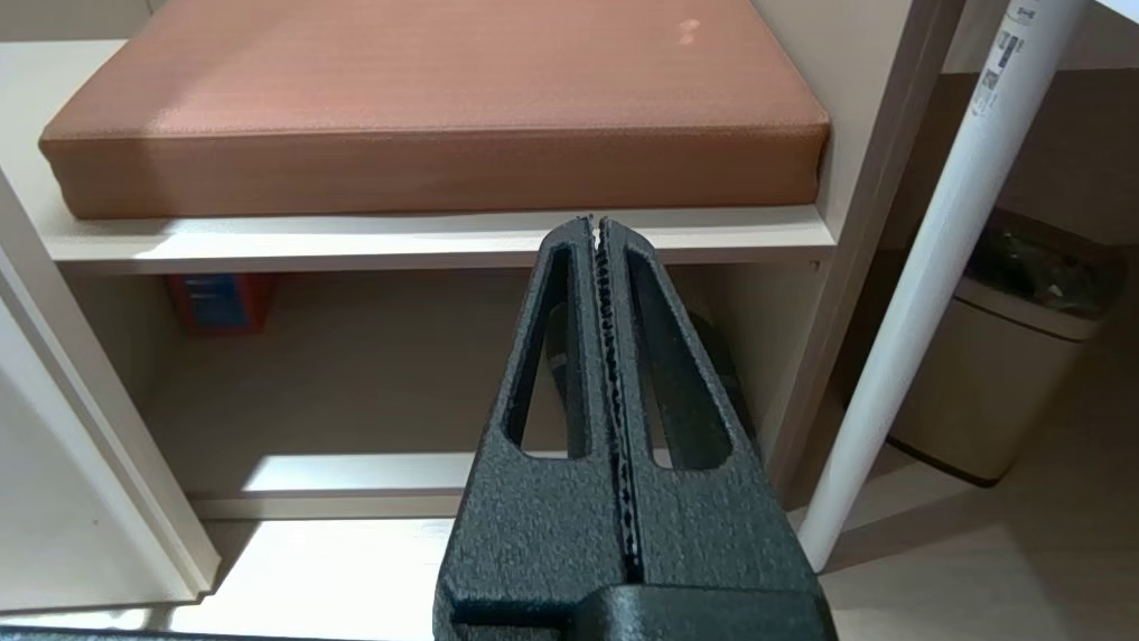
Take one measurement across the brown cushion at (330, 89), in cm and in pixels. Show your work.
True size ≈ 67.2 cm
Endpoints: (75, 94), (802, 80)
Size in pixels = √((802 - 75)² + (94 - 80)²) = 727 px
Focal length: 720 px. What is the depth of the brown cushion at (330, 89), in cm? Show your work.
Distance = focal length · true size / size in pixels = 720 · 67.2 / 727 = 66.6 cm
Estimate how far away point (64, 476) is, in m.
0.662
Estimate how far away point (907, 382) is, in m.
0.611
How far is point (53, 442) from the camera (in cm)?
62.9
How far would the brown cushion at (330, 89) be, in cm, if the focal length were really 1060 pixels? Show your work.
Distance = focal length · true size / size in pixels = 1060 · 67.2 / 727 = 98.0 cm
